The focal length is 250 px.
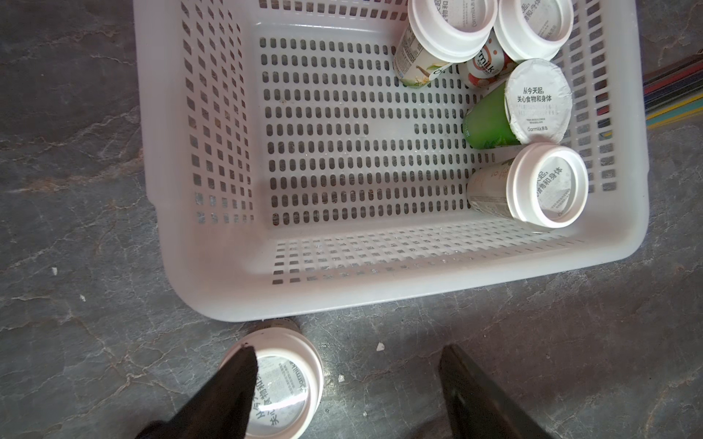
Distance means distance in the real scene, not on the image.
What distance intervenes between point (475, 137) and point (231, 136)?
23.5 cm

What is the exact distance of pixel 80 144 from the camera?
20.6 cm

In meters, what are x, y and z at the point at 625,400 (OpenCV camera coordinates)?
(0.368, 0.227, 0.327)

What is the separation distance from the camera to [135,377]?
20.9 centimetres

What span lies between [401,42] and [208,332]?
308mm

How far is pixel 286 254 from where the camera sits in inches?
7.63

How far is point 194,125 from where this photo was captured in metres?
0.145

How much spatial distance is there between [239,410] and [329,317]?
16.8 cm

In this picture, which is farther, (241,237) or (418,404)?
(418,404)

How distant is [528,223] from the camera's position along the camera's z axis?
0.689 feet

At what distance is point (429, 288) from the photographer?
0.509 feet

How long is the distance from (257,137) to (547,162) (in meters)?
0.261

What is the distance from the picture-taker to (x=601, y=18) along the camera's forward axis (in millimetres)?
211

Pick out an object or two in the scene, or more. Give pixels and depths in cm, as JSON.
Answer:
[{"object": "loose cup", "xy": [290, 388], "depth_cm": 17.0}, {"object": "green cup", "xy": [524, 107], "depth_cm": 21.6}, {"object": "basket", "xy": [379, 289], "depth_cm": 14.9}]

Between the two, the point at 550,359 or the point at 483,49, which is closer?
the point at 483,49

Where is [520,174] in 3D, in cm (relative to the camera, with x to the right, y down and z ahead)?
(14.1, -3.4, 20.3)

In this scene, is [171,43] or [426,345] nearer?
[171,43]

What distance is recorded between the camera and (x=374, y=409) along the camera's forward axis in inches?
9.95
